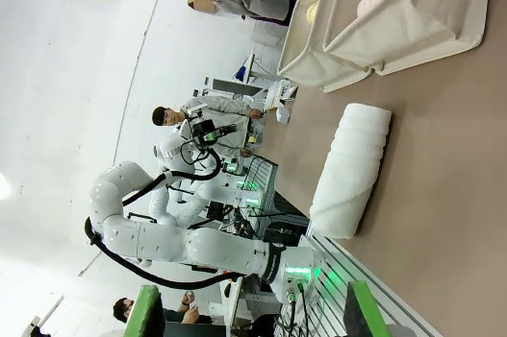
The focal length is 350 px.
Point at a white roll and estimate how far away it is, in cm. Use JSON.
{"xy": [350, 171], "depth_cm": 50.9}
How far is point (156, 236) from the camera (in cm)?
96.9
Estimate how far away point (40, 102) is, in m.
4.448
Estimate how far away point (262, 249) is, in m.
1.050
